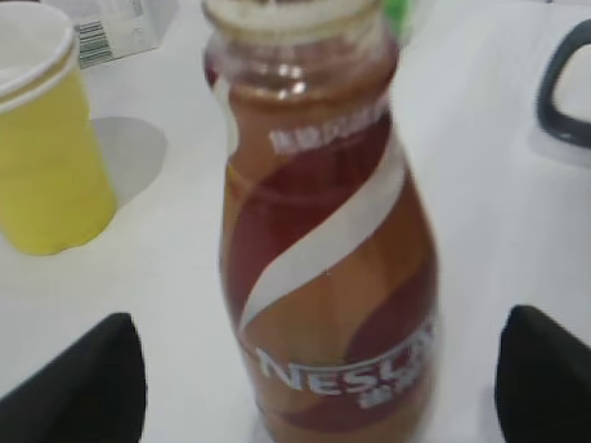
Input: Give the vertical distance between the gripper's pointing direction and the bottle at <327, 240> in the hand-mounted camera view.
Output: Up by 2.6 centimetres
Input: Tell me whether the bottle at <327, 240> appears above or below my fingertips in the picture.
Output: Above
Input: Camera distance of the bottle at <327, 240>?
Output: 10.9 centimetres
